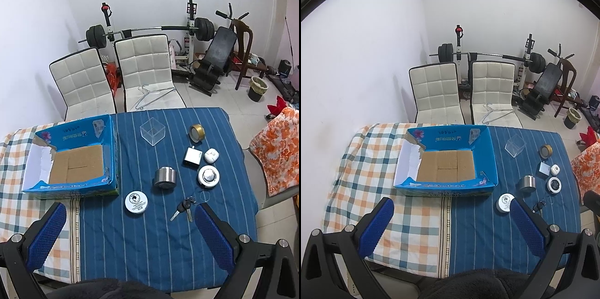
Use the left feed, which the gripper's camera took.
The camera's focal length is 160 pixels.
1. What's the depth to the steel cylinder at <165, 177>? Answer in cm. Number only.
45.1
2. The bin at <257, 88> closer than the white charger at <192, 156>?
No.
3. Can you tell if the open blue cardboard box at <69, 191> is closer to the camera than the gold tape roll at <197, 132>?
Yes.
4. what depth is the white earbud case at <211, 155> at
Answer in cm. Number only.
52.2
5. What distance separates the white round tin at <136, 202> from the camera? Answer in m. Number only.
0.443
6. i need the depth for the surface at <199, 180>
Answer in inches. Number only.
18.9
